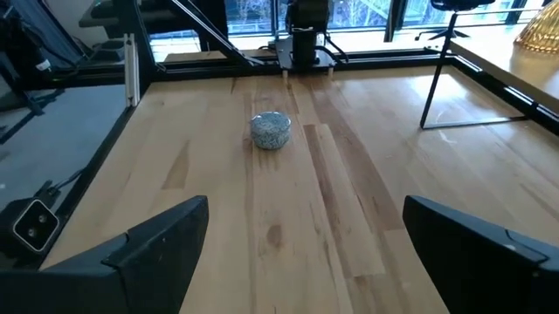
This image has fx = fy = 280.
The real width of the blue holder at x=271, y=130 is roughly 6.3 centimetres.
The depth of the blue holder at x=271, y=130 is 42.1 centimetres.
